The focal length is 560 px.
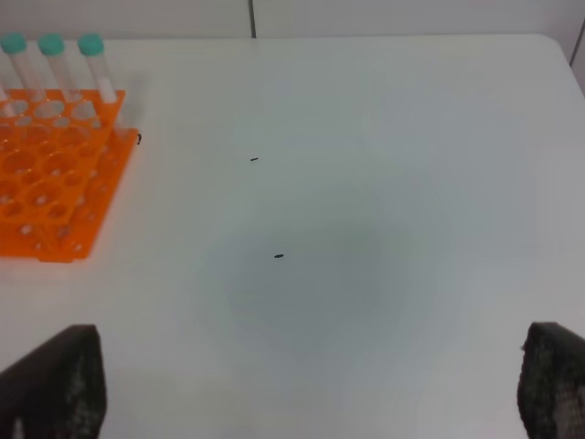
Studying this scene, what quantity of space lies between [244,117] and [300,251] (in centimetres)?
19.0

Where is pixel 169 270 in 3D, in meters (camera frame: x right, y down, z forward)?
(-0.104, 0.041, 0.465)

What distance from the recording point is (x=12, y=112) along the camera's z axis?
50.7 centimetres

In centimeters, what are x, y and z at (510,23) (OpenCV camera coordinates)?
(26.4, -24.1, 68.8)

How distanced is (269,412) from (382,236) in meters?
0.180

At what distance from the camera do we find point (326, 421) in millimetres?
379

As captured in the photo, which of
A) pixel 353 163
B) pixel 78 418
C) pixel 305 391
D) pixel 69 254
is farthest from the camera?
pixel 353 163

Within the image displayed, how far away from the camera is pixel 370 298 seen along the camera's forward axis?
1.445ft

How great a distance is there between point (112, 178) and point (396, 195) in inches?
10.40

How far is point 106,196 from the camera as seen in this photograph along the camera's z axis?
51.0 cm

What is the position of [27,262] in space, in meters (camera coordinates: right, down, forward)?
(-0.224, 0.036, 0.473)

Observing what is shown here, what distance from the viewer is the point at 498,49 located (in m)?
0.666

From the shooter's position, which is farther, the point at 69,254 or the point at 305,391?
the point at 69,254

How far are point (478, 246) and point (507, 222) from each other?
40 mm

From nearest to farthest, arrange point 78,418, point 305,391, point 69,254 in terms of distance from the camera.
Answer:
1. point 78,418
2. point 305,391
3. point 69,254

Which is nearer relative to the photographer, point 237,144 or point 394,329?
point 394,329

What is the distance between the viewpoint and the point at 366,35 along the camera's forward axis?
2.309 feet

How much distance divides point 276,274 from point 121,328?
0.418 ft

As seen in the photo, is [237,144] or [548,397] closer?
[548,397]

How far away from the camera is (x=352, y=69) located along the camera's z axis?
2.129 feet

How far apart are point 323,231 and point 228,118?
187mm

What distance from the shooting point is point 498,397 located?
0.386m

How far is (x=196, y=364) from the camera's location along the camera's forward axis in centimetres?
40.8
